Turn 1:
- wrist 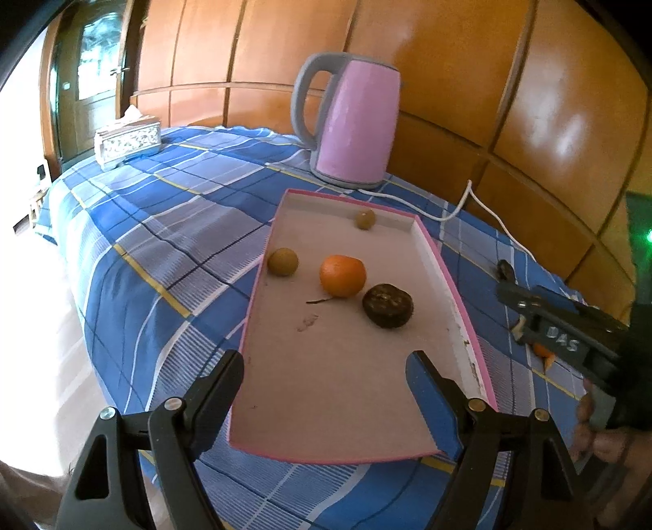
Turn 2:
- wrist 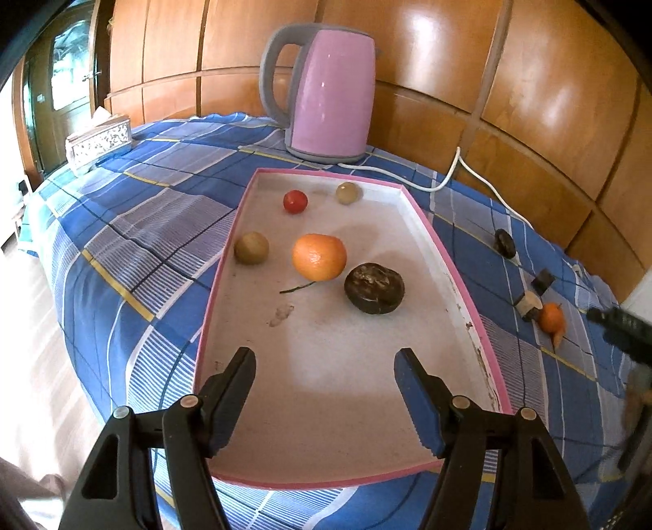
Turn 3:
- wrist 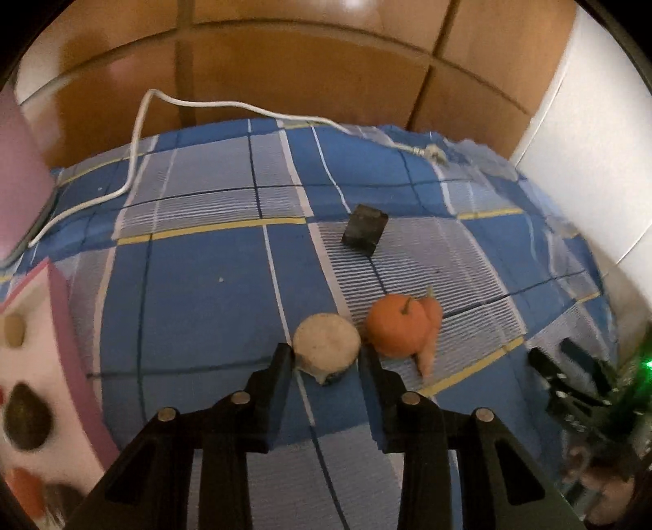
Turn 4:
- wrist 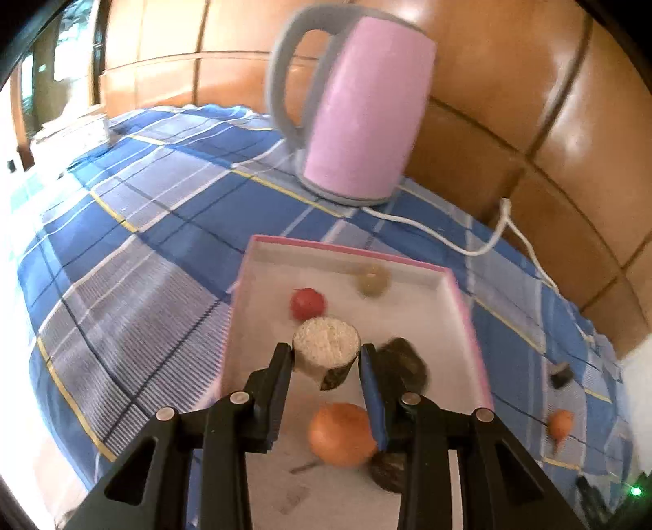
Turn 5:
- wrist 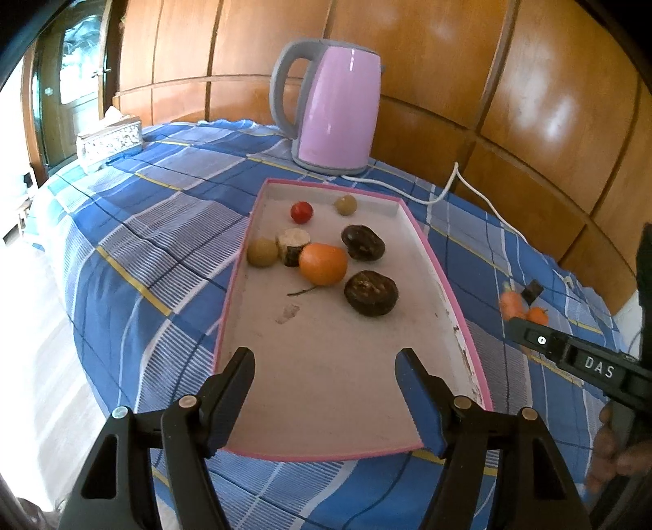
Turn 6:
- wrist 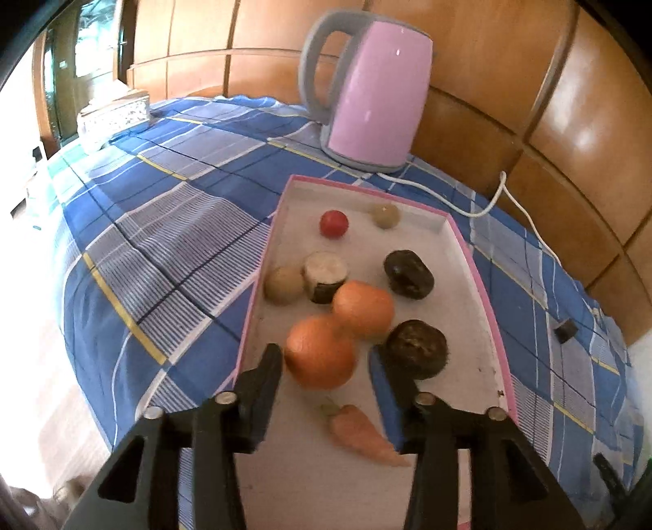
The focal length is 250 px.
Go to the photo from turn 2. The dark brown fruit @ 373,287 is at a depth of 7.0 inches.
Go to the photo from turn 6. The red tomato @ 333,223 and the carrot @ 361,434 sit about 6.7 inches from each other.
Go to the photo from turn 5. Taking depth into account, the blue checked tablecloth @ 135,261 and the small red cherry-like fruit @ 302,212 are 7.6 inches apart.
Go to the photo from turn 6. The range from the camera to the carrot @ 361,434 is 4.6 inches.
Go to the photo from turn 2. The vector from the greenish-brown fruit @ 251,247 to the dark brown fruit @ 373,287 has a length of 3.9 inches.
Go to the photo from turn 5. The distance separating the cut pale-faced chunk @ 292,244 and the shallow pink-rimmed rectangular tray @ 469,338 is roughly 6.9 inches.
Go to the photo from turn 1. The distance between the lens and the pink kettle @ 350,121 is 13.7 inches.
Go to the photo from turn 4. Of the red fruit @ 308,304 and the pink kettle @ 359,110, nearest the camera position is the red fruit.
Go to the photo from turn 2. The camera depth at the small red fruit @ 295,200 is 9.9 inches.
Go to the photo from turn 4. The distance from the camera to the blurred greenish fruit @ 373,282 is 8.3 inches.
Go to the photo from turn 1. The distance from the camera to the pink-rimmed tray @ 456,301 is 8.8 inches.
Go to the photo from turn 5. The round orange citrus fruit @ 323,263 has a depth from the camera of 8.1 inches.
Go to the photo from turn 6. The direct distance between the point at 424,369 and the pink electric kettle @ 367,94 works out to 12.9 inches.
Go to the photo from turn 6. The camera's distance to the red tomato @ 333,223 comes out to 8.7 inches.
